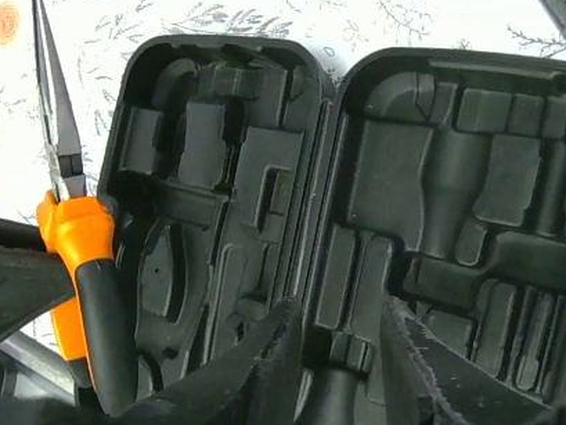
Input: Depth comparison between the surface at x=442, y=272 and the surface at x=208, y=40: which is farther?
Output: surface at x=208, y=40
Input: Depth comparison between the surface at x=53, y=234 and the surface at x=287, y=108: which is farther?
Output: surface at x=287, y=108
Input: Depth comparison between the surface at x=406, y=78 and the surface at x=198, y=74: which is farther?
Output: surface at x=198, y=74
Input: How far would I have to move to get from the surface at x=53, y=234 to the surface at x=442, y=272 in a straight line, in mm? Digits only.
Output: 168
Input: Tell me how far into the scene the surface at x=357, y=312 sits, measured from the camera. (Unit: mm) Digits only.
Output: 260
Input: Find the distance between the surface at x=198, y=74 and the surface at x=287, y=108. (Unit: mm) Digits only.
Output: 72
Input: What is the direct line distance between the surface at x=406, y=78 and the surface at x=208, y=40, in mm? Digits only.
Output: 113
